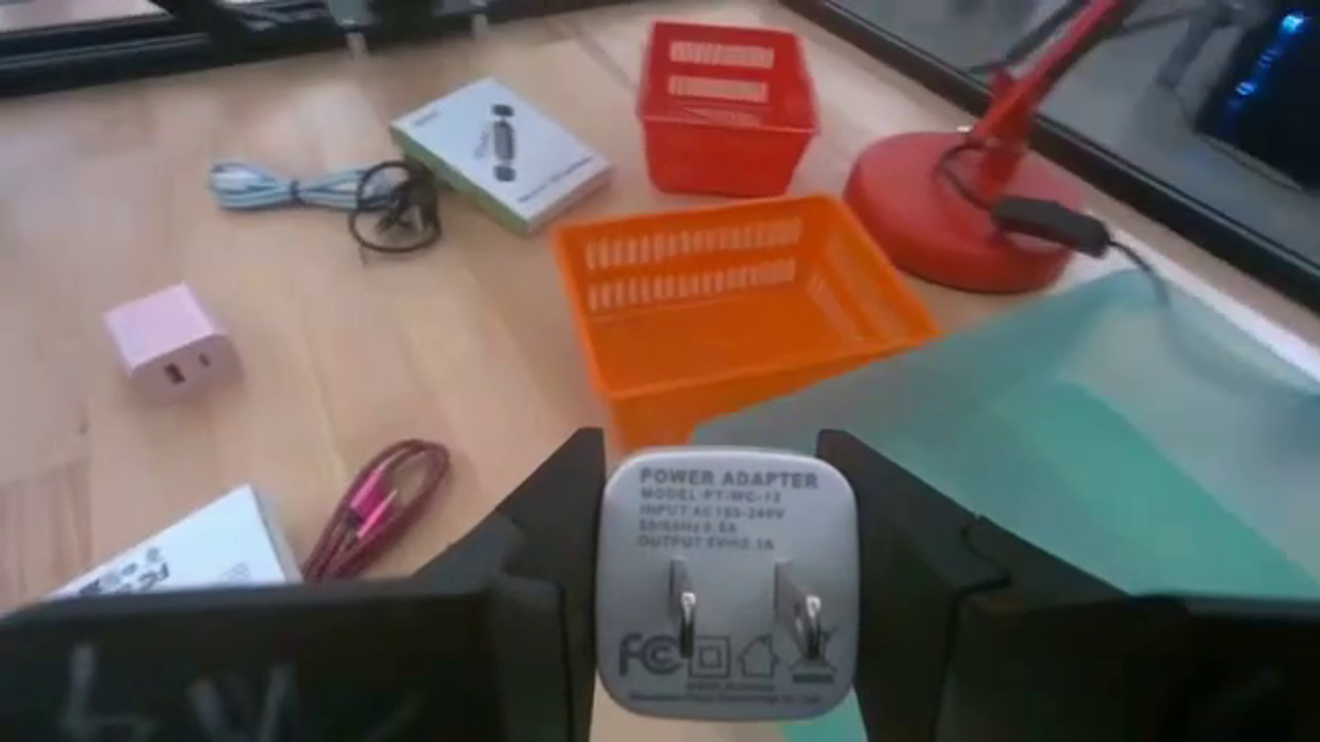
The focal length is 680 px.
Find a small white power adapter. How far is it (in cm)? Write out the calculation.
Position in the image: (727, 557)
Endpoints: (597, 584), (859, 584)
Span in the image = 859 - 597 = 262 px
Actual span ~ 3.2 cm
Depth = focal length * actual span / span in the image = 680 * 3.2 / 262 = 8.3 cm
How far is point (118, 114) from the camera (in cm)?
47.9
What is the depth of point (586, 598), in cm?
7.7
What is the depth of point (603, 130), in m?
0.51
